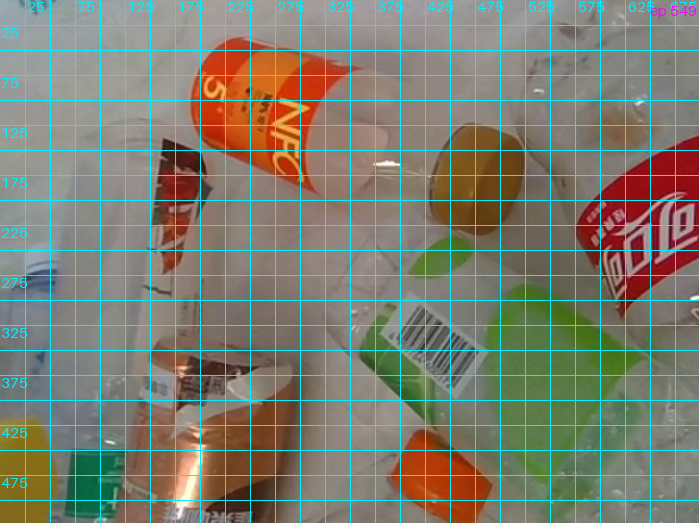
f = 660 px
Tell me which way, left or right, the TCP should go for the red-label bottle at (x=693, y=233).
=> right
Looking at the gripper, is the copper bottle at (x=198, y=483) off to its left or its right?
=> left
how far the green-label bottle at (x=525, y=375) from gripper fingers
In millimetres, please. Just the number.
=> 101
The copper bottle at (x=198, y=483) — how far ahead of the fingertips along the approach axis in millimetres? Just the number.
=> 98
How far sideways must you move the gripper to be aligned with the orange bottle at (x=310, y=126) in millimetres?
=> 25 left
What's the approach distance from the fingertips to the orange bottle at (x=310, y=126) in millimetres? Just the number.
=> 180
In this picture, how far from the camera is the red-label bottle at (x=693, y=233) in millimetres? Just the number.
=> 170
